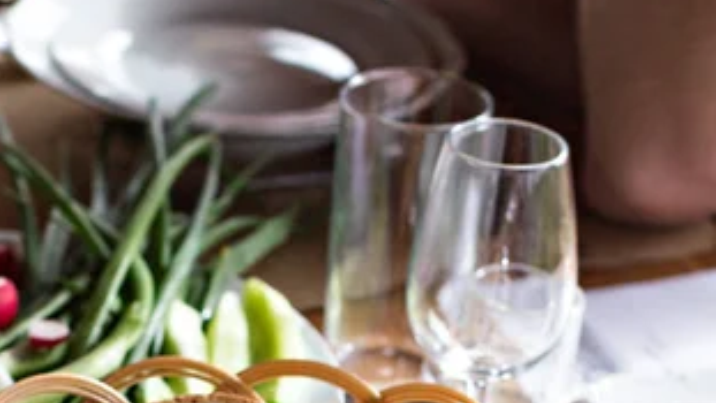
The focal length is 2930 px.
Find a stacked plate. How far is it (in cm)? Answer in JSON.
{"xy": [219, 44], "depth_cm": 169.8}
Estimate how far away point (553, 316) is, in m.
1.250
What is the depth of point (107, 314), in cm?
136.5
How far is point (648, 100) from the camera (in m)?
1.529
